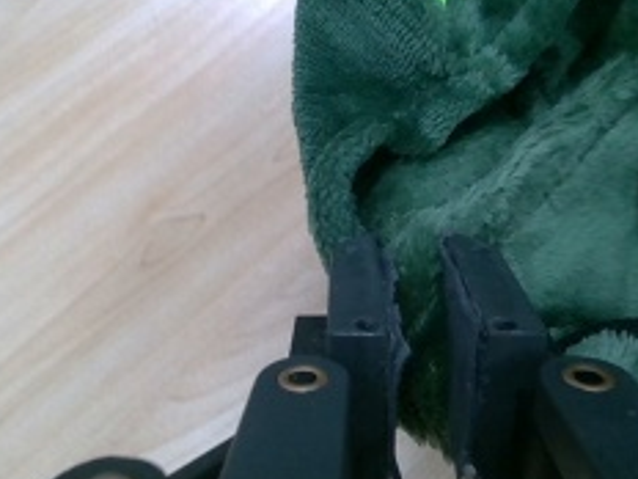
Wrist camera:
lens-to-spot at (x=570, y=240) distance:
4.5 inches.
depth of the spot at (x=369, y=320):
3.1 inches.
the spot at (x=556, y=152) distance from lens:
4.3 inches.
closest to lens, the spot at (x=501, y=389) or the spot at (x=207, y=37):
The spot at (x=501, y=389).
